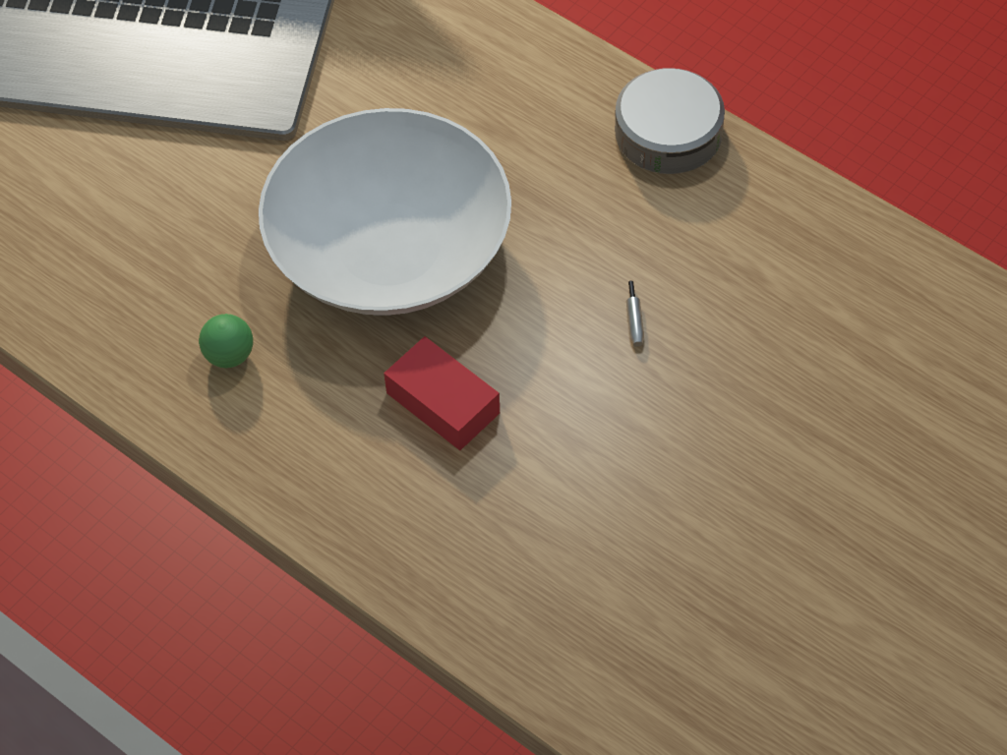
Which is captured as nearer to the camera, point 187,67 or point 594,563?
point 594,563

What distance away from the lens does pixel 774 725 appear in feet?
4.590

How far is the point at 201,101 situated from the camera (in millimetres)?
1687

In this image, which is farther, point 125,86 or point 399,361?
point 125,86

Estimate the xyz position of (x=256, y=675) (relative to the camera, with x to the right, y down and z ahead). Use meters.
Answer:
(-0.274, 0.331, 2.342)

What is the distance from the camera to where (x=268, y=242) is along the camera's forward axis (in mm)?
1562

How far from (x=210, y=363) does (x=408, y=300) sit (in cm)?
15.4

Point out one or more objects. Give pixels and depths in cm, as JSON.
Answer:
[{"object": "block", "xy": [442, 393], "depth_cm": 151.3}, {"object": "can", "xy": [669, 121], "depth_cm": 163.4}]

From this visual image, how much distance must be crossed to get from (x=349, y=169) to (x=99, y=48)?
9.81 inches

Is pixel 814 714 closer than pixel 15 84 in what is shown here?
Yes

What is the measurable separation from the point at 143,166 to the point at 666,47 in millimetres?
1289

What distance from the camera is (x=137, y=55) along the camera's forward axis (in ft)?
5.626

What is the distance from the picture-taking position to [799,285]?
5.217 feet

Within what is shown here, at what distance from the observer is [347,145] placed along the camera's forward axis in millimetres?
1633

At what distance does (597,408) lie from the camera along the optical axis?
1.536 metres

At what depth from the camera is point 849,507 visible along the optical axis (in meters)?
1.486

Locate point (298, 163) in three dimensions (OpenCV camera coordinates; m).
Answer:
(-0.157, -0.164, 1.615)

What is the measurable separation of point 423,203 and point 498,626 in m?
0.365
